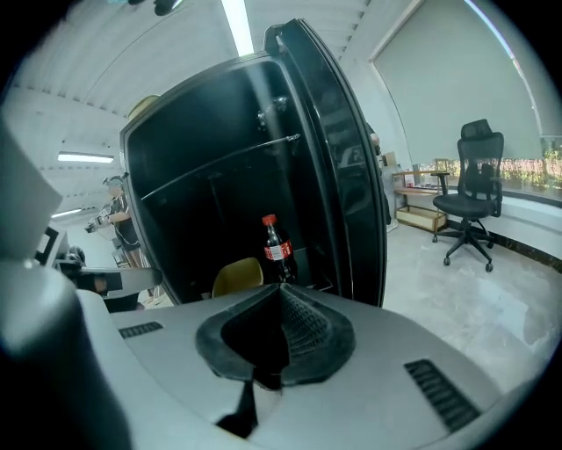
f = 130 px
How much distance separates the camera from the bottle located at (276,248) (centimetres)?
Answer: 27.3
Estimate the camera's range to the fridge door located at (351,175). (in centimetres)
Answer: 14.1
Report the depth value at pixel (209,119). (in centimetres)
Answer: 17.9
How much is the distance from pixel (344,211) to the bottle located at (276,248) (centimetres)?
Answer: 16.0
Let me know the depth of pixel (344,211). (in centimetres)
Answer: 16.2
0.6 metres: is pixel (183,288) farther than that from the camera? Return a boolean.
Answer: False
